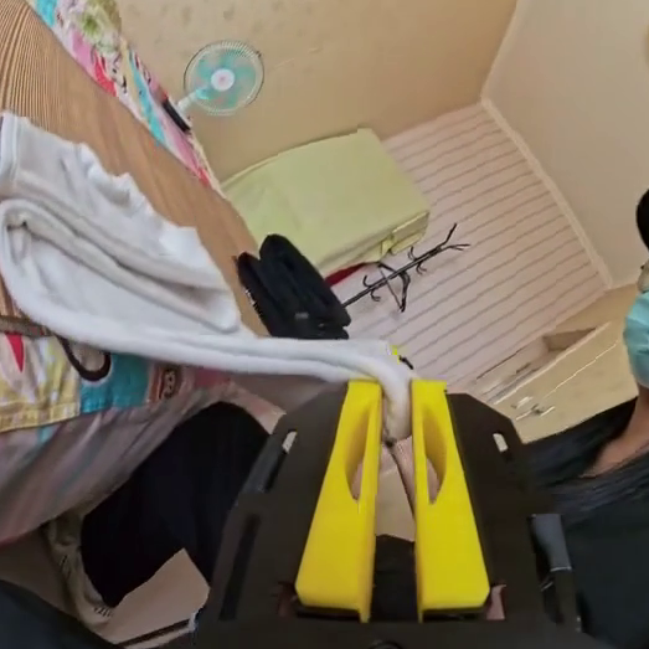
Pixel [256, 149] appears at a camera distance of 2.462 meters.
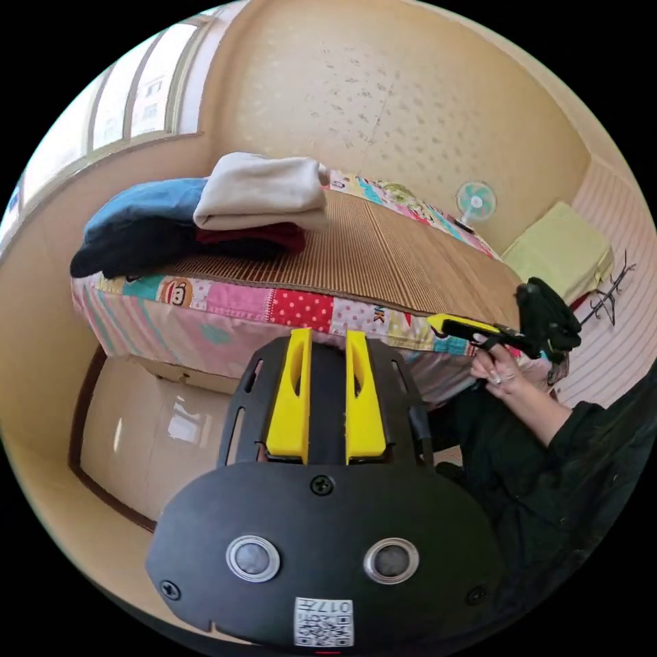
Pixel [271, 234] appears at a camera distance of 0.361 meters.
